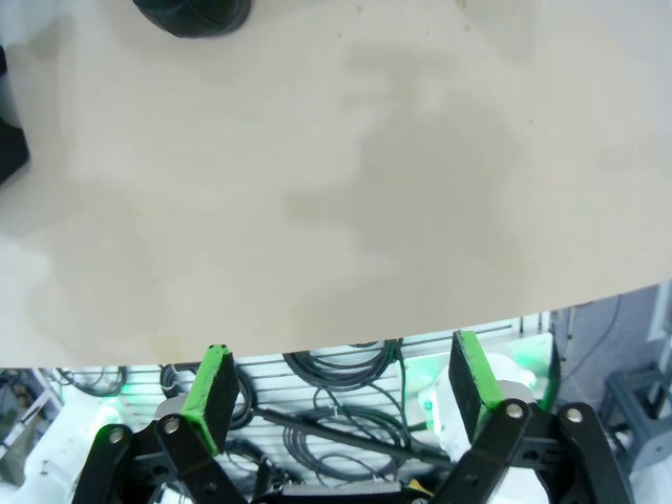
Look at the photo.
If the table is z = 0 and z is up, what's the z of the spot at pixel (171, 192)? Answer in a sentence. It's 0 mm up.
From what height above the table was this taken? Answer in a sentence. The camera is at 300 mm.
